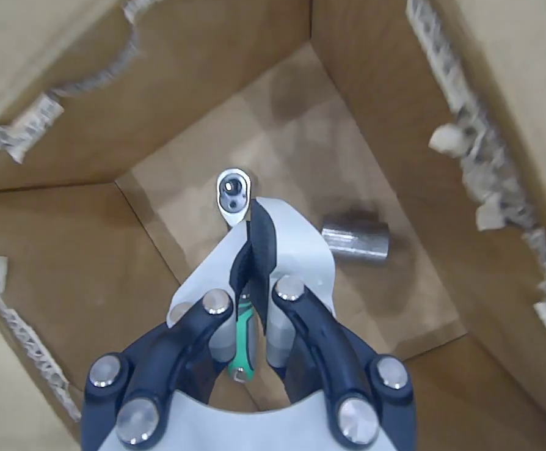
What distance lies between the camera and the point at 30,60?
107 millimetres

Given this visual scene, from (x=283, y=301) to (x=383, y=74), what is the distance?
0.117 m

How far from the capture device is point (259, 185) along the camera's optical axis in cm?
25.9

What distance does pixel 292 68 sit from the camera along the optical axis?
0.756ft

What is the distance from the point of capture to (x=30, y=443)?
0.150 meters

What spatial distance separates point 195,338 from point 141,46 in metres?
0.125

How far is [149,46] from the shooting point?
126 millimetres

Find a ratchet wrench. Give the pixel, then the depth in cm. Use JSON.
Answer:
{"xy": [233, 191], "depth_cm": 24.1}

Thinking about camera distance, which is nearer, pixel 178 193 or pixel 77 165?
pixel 77 165

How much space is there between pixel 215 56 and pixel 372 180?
0.154 m

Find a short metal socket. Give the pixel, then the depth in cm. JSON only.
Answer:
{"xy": [356, 242], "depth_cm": 22.8}

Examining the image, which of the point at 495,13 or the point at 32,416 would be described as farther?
the point at 32,416

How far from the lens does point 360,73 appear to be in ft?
0.529

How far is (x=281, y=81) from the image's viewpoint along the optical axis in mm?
235

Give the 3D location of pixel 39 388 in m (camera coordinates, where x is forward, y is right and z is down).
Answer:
(0.147, -0.118, 0.083)

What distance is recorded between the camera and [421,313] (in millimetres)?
266

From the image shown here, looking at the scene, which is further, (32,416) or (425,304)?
(425,304)

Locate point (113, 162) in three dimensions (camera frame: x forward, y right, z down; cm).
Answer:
(23.0, -12.9, -5.0)

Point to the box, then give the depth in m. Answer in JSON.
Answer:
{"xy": [61, 249], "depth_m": 0.192}

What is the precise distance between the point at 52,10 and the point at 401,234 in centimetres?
26.0
